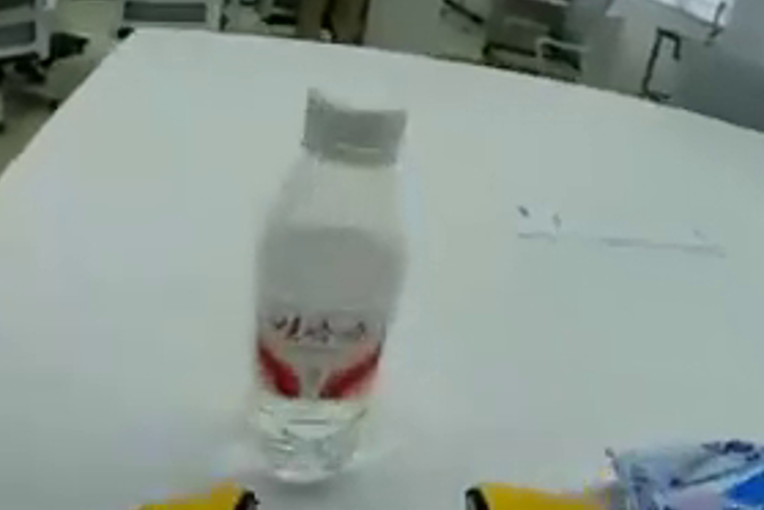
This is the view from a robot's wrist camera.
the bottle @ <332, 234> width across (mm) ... 50
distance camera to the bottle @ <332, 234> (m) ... 0.192
